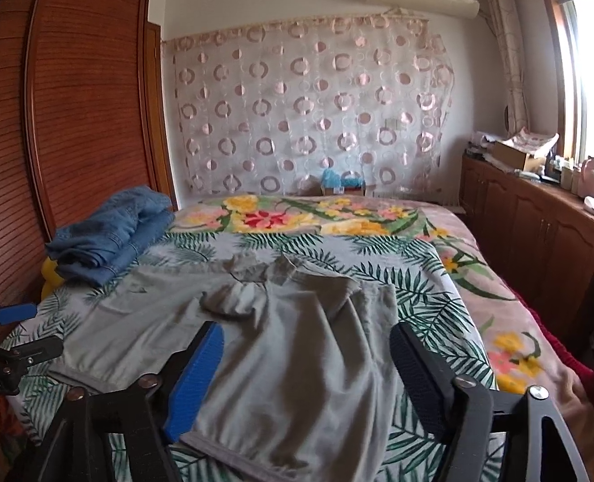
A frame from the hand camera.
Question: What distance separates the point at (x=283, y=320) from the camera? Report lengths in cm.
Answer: ~23.4 cm

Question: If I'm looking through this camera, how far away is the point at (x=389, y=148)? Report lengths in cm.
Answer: ~187.0 cm

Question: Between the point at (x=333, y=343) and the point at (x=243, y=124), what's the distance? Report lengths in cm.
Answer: ~208.7 cm

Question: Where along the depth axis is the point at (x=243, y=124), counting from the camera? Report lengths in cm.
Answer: ~199.2 cm

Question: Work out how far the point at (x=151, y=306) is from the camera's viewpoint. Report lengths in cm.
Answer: ~26.2 cm

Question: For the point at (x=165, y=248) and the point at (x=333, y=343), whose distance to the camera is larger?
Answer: the point at (x=165, y=248)

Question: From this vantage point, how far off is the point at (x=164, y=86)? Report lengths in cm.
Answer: ~194.7 cm

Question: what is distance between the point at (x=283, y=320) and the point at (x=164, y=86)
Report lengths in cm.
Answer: ~249.6 cm

